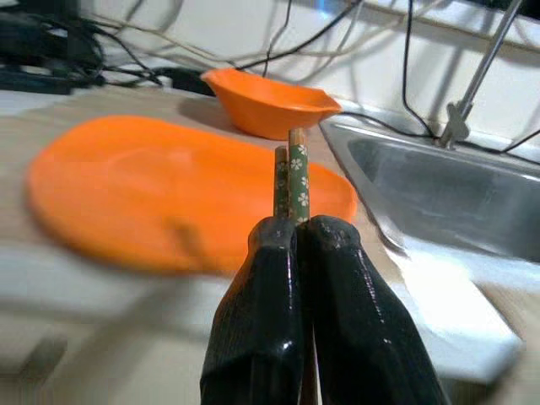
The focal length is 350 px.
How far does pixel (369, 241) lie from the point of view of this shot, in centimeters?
Pixel (369, 241) appears at a camera distance of 24.3 cm.

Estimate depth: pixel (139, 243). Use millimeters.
The estimated depth of pixel (139, 243) from the camera is 168 mm.

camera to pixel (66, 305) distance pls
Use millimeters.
Measured from the camera, pixel (66, 305) is 158 mm away.

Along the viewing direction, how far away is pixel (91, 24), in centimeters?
The camera sees pixel (91, 24) at a depth of 57.2 cm.

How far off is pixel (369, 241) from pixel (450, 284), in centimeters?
The distance separating pixel (450, 284) and pixel (369, 241) is roughly 5.8 cm.

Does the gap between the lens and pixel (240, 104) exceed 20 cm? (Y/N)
Y.

